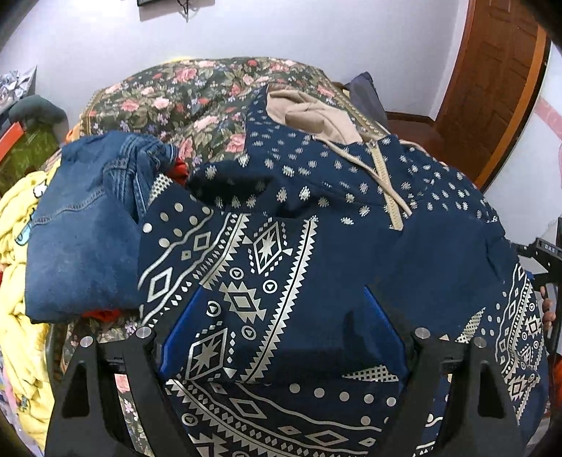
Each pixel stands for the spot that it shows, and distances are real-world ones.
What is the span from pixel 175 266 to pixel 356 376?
157 mm

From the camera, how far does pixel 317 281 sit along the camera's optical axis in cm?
17.6

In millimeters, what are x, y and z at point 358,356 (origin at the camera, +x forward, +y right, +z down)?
(143, 59, 97)

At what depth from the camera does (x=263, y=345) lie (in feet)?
0.465

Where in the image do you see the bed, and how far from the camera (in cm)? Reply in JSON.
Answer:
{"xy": [195, 91], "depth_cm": 41.4}

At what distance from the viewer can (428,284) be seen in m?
0.175

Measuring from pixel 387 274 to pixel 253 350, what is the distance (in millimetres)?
130

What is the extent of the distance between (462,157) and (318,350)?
2056mm

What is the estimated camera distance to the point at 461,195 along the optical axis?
236mm

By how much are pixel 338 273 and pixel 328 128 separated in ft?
0.655

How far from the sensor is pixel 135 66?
0.800 metres

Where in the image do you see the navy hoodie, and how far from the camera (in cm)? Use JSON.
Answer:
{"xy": [319, 226], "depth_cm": 20.3}

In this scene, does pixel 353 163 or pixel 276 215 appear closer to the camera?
pixel 276 215

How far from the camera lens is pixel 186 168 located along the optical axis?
0.333 metres

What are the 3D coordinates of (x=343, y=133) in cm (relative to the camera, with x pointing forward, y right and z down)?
(26.5, 8.2, -12.4)

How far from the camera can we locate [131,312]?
187 millimetres

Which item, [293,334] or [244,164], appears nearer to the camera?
[293,334]

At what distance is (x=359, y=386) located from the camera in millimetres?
129
